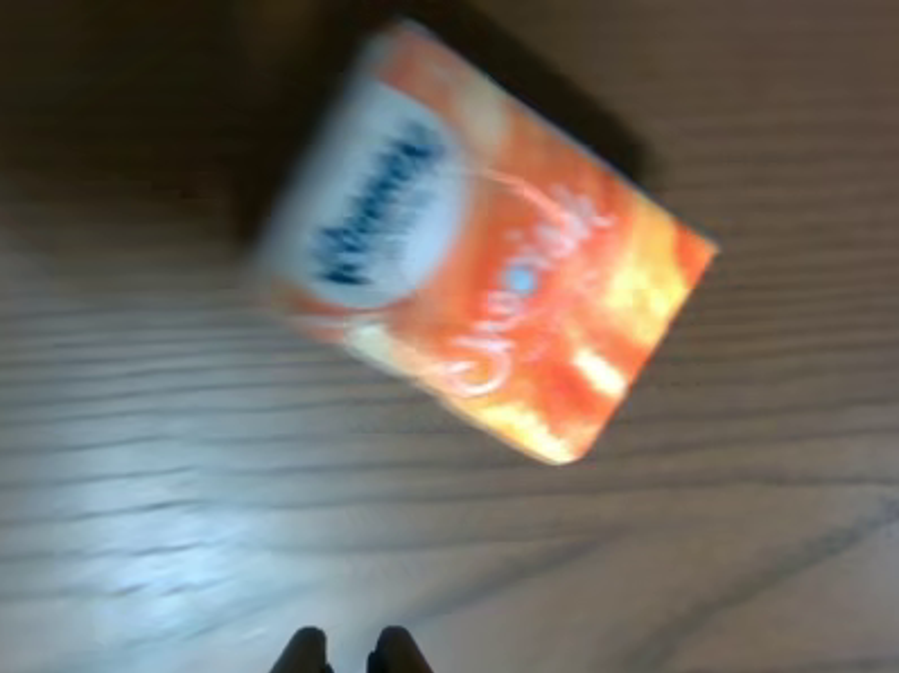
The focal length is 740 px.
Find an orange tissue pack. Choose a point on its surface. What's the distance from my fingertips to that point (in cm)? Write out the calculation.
Where the fingertips would meet: pixel (342, 667), depth ≈ 9.5 cm
Orange tissue pack: pixel (466, 256), depth ≈ 12.4 cm
Forward = object depth - fingertip depth = 12.4 - 9.5 = 2.9 cm
Right of the fingertips ≈ 2.1 cm
Down from the fingertips ≈ -5.9 cm
Total distance = √(forward² + right² + down²) = √(2.9² + 2.1² + (-5.9)²) = 6.9 cm
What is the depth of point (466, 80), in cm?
11.7
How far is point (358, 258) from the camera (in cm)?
12.2
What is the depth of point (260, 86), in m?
0.135
